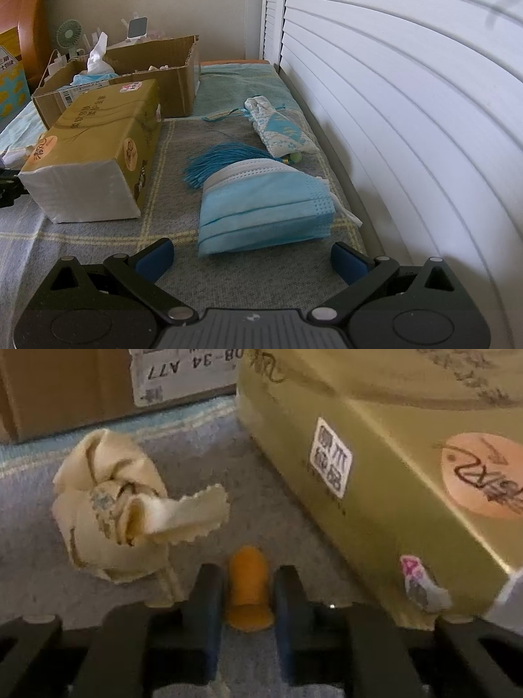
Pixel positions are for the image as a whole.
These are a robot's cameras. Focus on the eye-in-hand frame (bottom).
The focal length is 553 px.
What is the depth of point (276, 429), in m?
0.195
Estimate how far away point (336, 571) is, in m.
0.175
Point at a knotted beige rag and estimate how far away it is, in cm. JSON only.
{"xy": [125, 516], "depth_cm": 14.9}
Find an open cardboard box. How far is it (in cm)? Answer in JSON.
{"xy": [77, 364], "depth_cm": 19.8}
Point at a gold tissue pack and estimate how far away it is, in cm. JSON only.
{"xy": [440, 438], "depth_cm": 13.7}
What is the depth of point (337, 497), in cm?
16.8
